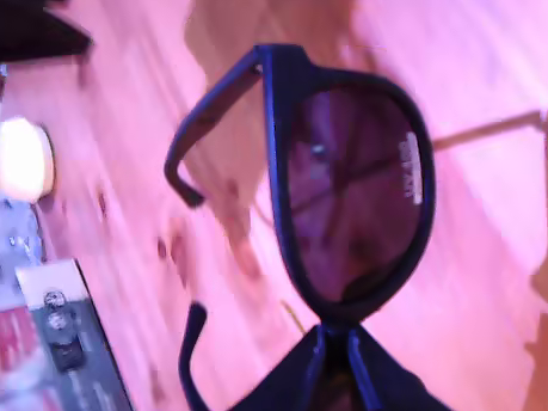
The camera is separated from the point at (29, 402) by 18.2 inches.
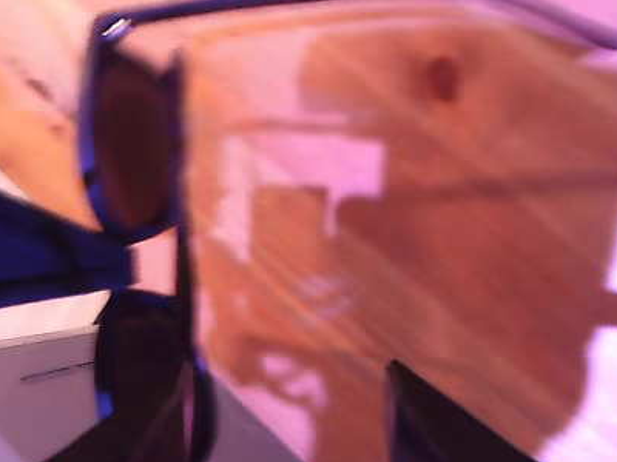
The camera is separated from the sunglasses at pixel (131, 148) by 7.8 inches.
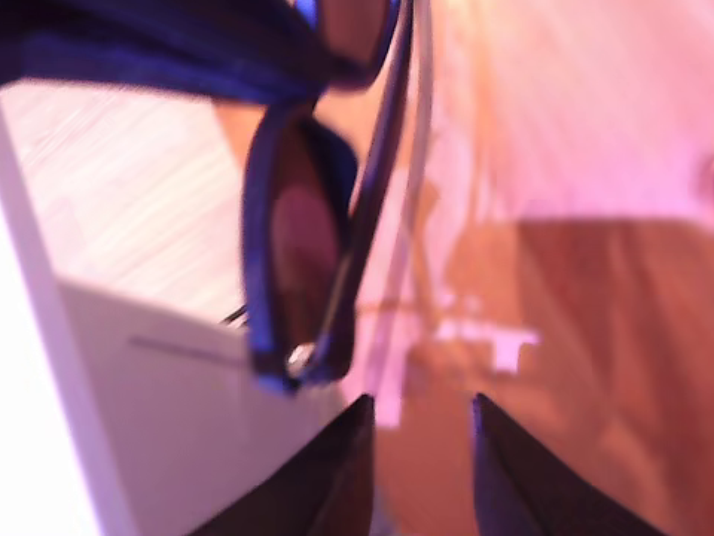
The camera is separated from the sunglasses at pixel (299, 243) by 4.8 inches.
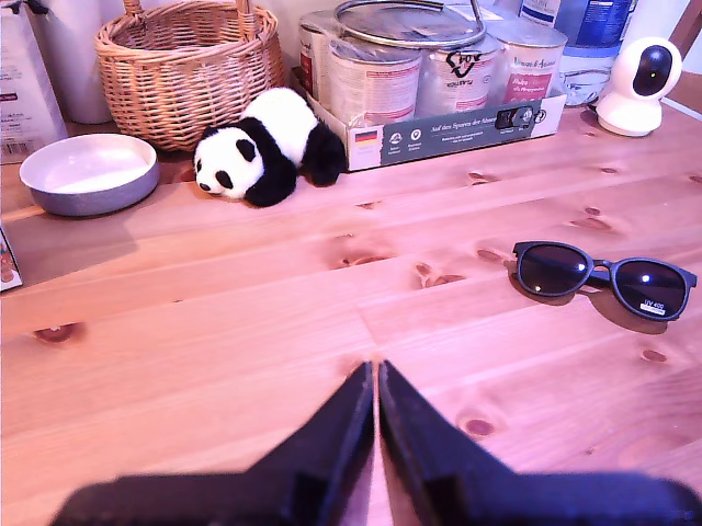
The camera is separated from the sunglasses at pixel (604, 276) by 16.4 inches.
